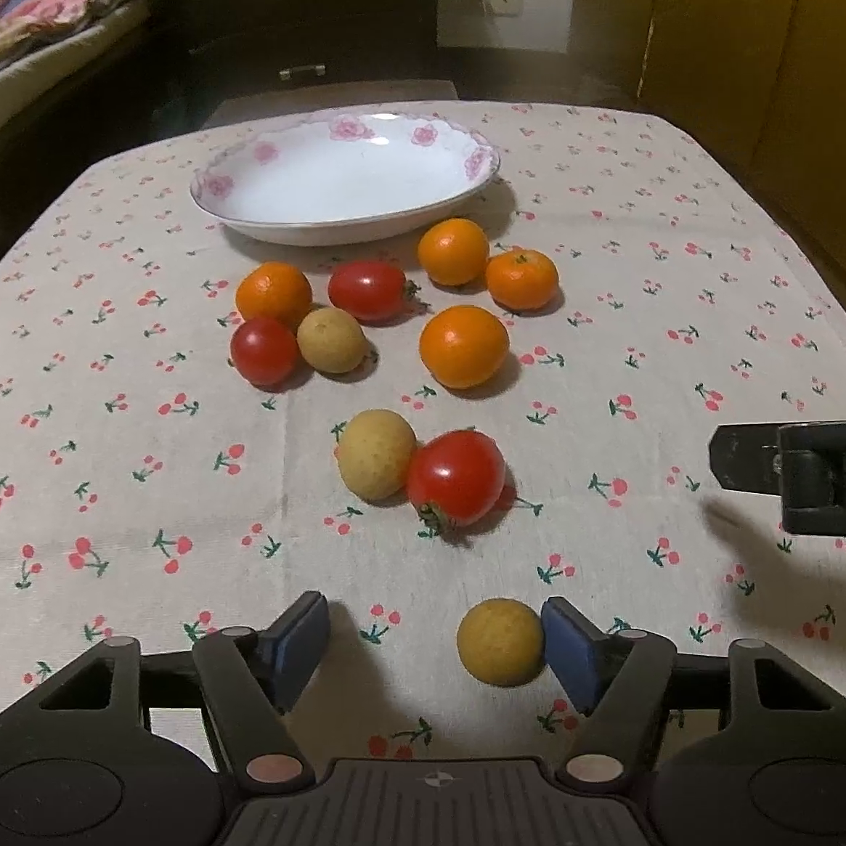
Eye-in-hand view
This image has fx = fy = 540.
In this image, is the red tomato at (457,473) narrower than 15 mm?
Answer:
no
teleop here, will the orange fruit at (461,341) fit between the pads at 80 mm open?
Answer:
yes
Please identify which of the white flowered plate and the red tomato at (457,473) is nearest the camera. Tell me briefly.
Answer:
The red tomato, by the look of it.
